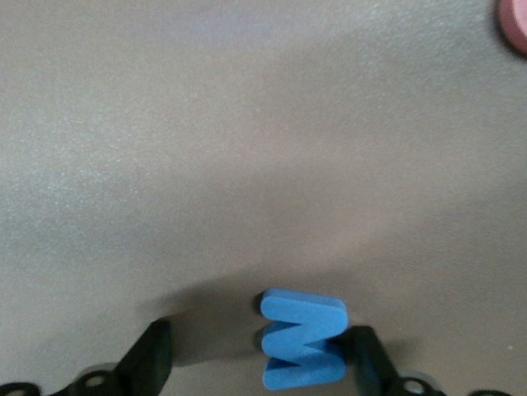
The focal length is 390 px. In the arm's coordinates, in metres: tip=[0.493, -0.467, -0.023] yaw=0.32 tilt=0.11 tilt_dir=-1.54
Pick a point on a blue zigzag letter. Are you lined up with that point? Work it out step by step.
Blue zigzag letter: at (304, 360)
Where the gripper would land: (262, 349)
Offset right in the image ≈ 0.018 m
Offset up in the image ≈ 0.009 m (measured in the arm's xy plane; from this camera angle, the point appears below the landing spot)
Image right, in the arm's axes = (cos(yaw), sin(yaw)) = (cos(0.32), sin(0.32)) = (0.949, 0.315)
Image up, in the arm's axes = (-sin(yaw), cos(yaw)) = (-0.315, 0.949)
Move = offset right × image right + offset up × image up = 0.018 × (0.949, 0.315) + 0.009 × (-0.315, 0.949) = (0.014, 0.014) m
New position = tip + move = (0.493, -0.467) + (0.014, 0.014) = (0.507, -0.453) m
Distance to move = √(0.014² + 0.014²) = 0.01980 m
Lined up (within 0.02 m)? 0.01980 < 0.02, so yes
